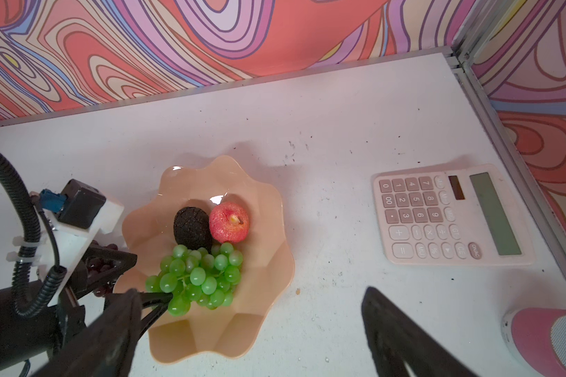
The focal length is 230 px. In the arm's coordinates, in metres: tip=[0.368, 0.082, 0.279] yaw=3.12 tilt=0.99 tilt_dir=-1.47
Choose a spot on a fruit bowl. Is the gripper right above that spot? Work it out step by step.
Fruit bowl: pixel (222, 331)
Spot straight below the gripper: (286, 307)
Gap right in the picture ~ -0.080 m
Gap up in the picture ~ -0.026 m
Picture right, in the arm's axes = (cos(yaw), sin(yaw)) = (cos(3.12), sin(3.12)) = (-1.000, 0.022)
Picture up, in the arm's axes = (-sin(yaw), cos(yaw)) = (-0.022, -1.000)
Move = gap right * picture right + gap up * picture up = -0.080 * (-1.000, 0.022) + (-0.026) * (-0.022, -1.000) = (0.081, 0.024) m
New position = tip + move = (0.368, 0.082) + (0.081, 0.024) = (0.449, 0.106) m
Distance to move = sqrt(0.081**2 + 0.024**2) = 0.084 m
Lined up (within 0.02 m)? 0.084 >= 0.02, so no
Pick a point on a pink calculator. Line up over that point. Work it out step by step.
Pink calculator: pixel (450, 219)
Spot straight below the gripper: (286, 307)
Gap right in the picture ~ 0.233 m
Gap up in the picture ~ 0.101 m
Picture right, in the arm's axes = (cos(yaw), sin(yaw)) = (cos(3.12), sin(3.12)) = (-1.000, 0.022)
Picture up, in the arm's axes = (-sin(yaw), cos(yaw)) = (-0.022, -1.000)
Move = gap right * picture right + gap up * picture up = 0.233 * (-1.000, 0.022) + 0.101 * (-0.022, -1.000) = (-0.235, -0.096) m
New position = tip + move = (0.368, 0.082) + (-0.235, -0.096) = (0.133, -0.014) m
Distance to move = sqrt((-0.235)**2 + (-0.096)**2) = 0.254 m
Already lined up (within 0.02 m)? 0.254 >= 0.02, so no
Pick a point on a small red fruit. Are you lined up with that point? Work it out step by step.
Small red fruit: pixel (229, 221)
Spot straight below the gripper: (286, 307)
Gap right in the picture ~ -0.073 m
Gap up in the picture ~ 0.101 m
Picture right, in the arm's axes = (cos(yaw), sin(yaw)) = (cos(3.12), sin(3.12)) = (-1.000, 0.022)
Picture up, in the arm's axes = (-sin(yaw), cos(yaw)) = (-0.022, -1.000)
Move = gap right * picture right + gap up * picture up = -0.073 * (-1.000, 0.022) + 0.101 * (-0.022, -1.000) = (0.071, -0.103) m
New position = tip + move = (0.368, 0.082) + (0.071, -0.103) = (0.439, -0.021) m
Distance to move = sqrt(0.071**2 + (-0.103)**2) = 0.125 m
Lined up (within 0.02 m)? 0.125 >= 0.02, so no
